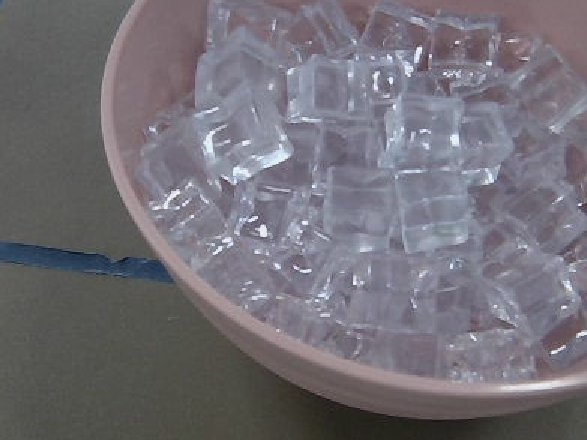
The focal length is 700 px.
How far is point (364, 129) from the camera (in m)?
0.240
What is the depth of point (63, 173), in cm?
31.0
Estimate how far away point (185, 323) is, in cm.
27.3
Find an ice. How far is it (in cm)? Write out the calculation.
Pixel: (431, 195)
Edges: (429, 170), (438, 246)
Size in the image = sqrt((438 - 429)^2 + (246 - 170)^2) = 77 px
Real size: about 2.5 cm
Distance from the camera = focal length * real size / size in the image = 700 * 2.5 / 77 = 22.7 cm
